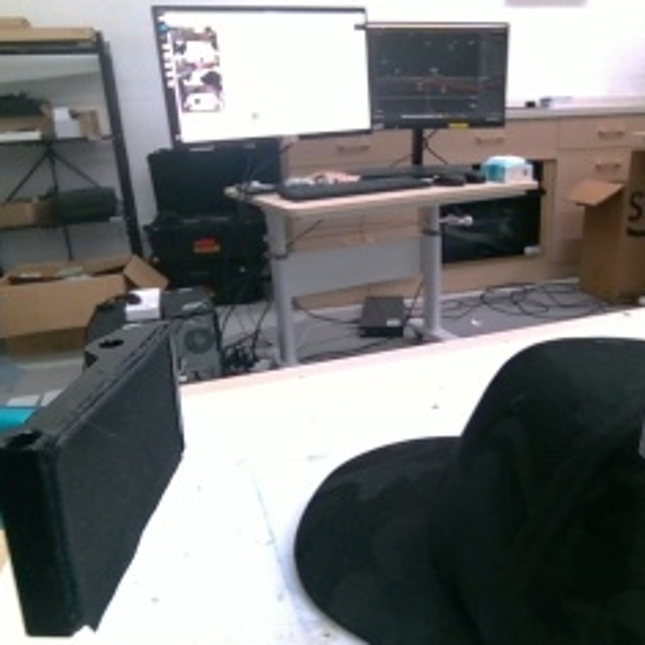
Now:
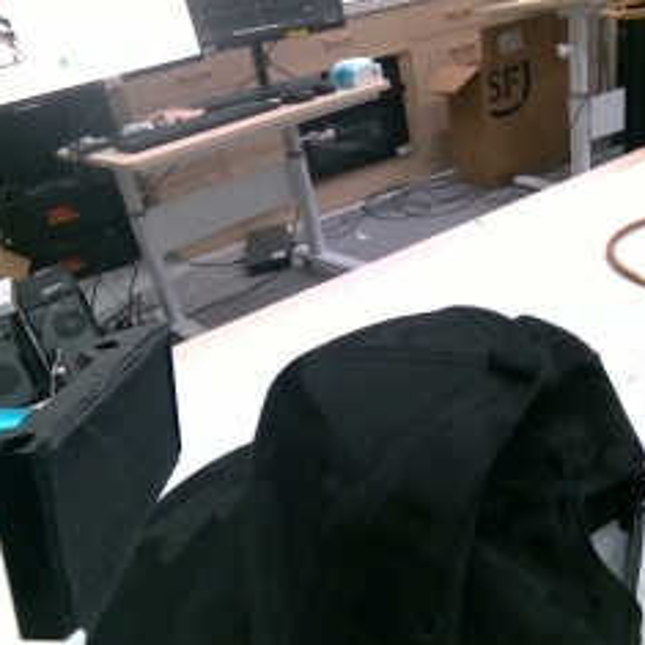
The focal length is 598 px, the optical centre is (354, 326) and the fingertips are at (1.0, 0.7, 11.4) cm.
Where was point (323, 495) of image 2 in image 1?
[564, 439]
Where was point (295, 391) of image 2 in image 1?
[539, 362]
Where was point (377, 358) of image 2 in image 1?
[608, 350]
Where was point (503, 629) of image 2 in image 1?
out of view
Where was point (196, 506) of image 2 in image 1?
[385, 468]
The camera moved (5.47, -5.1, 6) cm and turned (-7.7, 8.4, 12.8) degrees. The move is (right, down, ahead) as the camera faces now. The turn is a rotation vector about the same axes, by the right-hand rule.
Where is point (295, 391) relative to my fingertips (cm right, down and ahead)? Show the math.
Match in image 1: (539, 362)
Lens distortion: small
With the camera's turn undone = (539, 362) rotated by (7.7, -8.4, -12.8) degrees = (442, 251)
Parallax in x = 442 - 295 = 147 px
Pixels from centre = 442 - 354 = 88 px
Depth = (focal length * move right - pixels from centre * move ahead) / parallax = (598 * 5.47 - 88 * 6) / 147 = (3271.06 - 528) / 147 = 2743.06 / 147 = 18.7 cm
Right of the camera = (x - centre x) * depth / focal length = (295 - 354) * 18.7 / 598 = -1.8 cm
Down from the camera = (y - centre y) * depth / focal length = (391 - 326) * 18.7 / 598 = 2.0 cm
Offset = (right, down, depth) - fingertips = (-1.8, 2.0, 18.7) - (1.0, 0.7, 11.4) = (-2.8, 1.3, 7.3) cm
Between the fingers? no
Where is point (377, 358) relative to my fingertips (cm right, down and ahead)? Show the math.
Match in image 1: (608, 350)
Lens distortion: small
With the camera's turn undone = (608, 350) rotated by (7.7, -8.4, -12.8) degrees = (503, 226)
Parallax in y = 226 - 358 = -132 px
Pixels from centre = 226 - 326 = -100 px
Depth = (focal length * move down - pixels from centre * move ahead) / parallax = (598 * (-5.1) - (-100) * 6) / (-132) = (-3049.8 - (-600)) / (-132) = -2449.8 / (-132) = 18.6 cm
Right of the camera = (x - centre x) * depth / focal length = (377 - 354) * 18.6 / 598 = 0.7 cm
Down from the camera = (y - centre y) * depth / focal length = (358 - 326) * 18.6 / 598 = 1.0 cm
Offset = (right, down, depth) - fingertips = (0.7, 1.0, 18.6) - (1.0, 0.7, 11.4) = (-0.3, 0.3, 7.2) cm
Between the fingers? no
